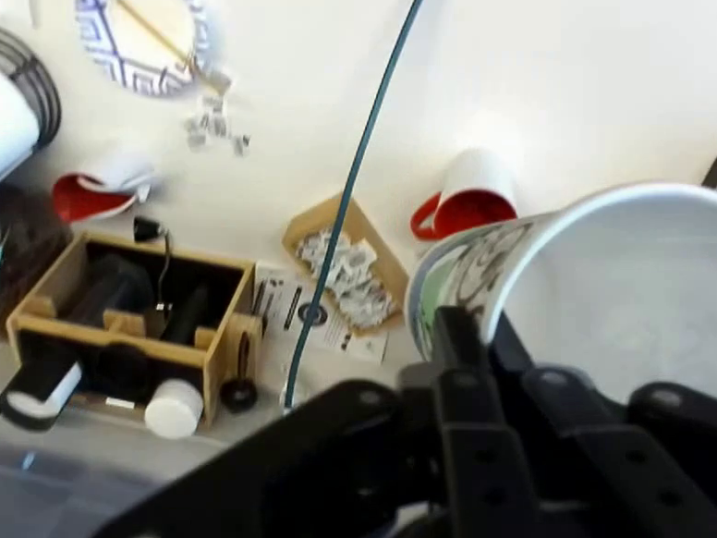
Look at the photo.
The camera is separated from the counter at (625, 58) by 722 mm.
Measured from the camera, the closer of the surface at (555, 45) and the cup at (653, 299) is the cup at (653, 299).
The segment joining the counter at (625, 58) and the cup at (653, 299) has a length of 593 mm.
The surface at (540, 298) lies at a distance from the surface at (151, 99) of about 718 mm.
